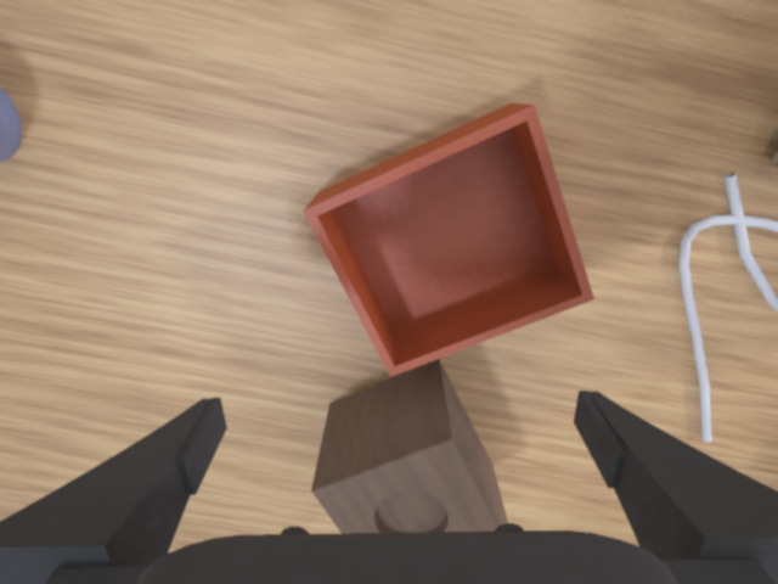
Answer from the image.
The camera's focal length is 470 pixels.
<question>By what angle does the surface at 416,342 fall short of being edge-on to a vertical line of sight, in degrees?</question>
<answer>0°.</answer>
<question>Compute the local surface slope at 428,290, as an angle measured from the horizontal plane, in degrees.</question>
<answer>0°.</answer>
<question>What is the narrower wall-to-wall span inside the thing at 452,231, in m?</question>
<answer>0.068 meters.</answer>
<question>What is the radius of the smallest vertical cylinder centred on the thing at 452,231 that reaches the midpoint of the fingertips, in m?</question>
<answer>0.035 meters.</answer>
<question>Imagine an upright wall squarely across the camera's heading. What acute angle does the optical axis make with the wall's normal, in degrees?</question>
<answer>67°.</answer>
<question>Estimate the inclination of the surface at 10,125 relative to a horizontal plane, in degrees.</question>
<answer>90°.</answer>
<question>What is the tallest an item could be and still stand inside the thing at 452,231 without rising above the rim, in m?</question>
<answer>0.030 meters.</answer>
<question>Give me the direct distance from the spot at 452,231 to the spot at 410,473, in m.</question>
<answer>0.099 meters.</answer>
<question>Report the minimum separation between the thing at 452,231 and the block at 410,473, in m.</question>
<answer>0.020 meters.</answer>
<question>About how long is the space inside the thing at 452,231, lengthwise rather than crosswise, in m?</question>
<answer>0.078 meters.</answer>
